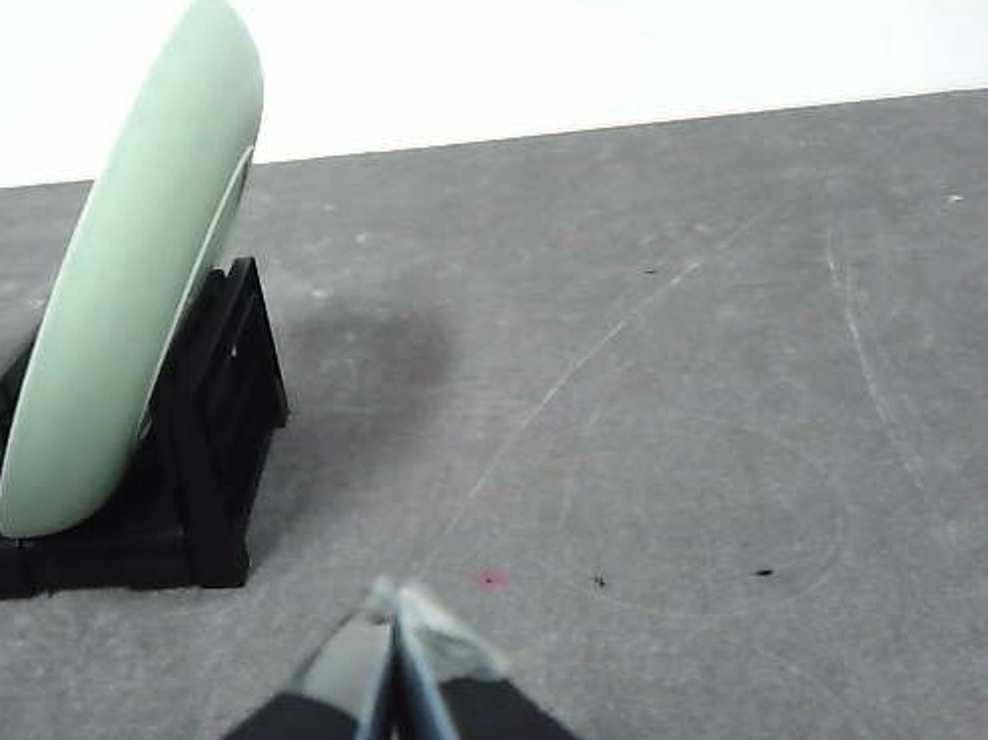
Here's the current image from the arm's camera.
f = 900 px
true length of the pale green plate at column 162, row 204	172mm.
